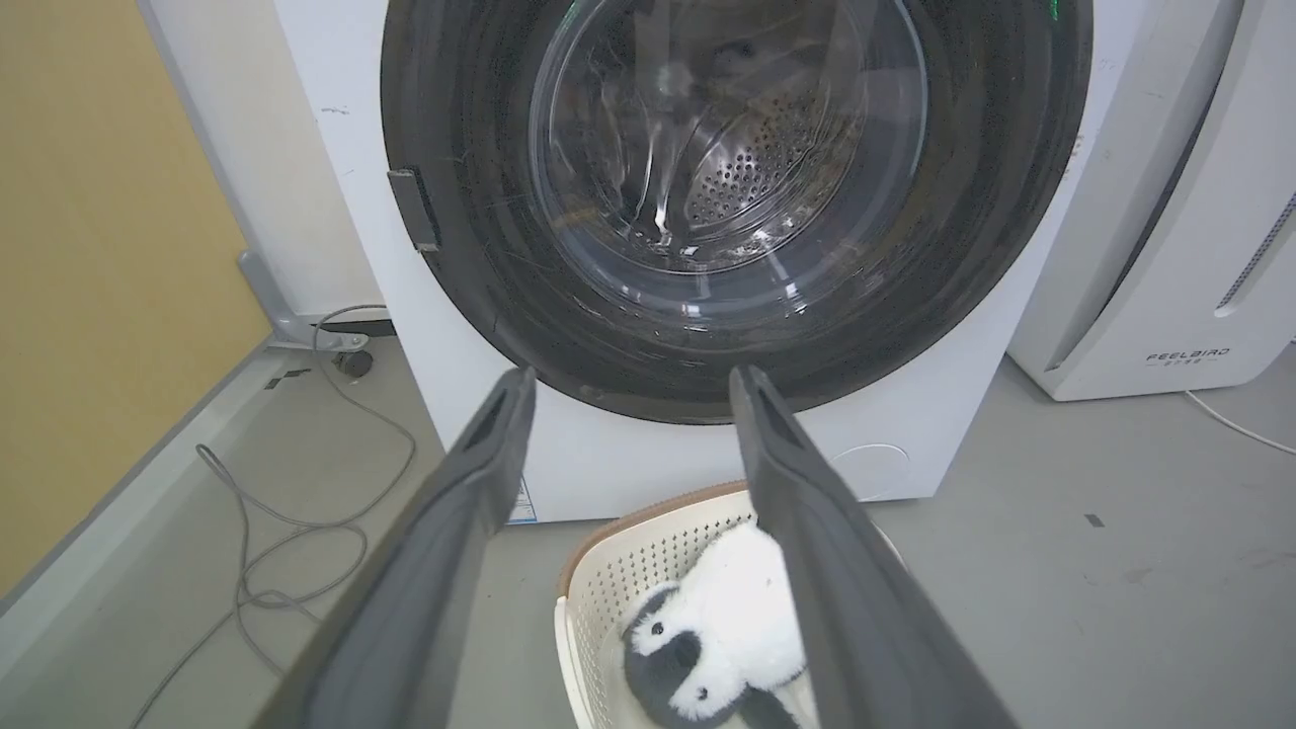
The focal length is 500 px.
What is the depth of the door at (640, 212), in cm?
37.7
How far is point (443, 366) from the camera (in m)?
0.494
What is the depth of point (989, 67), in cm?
32.6
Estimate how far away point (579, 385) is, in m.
0.470
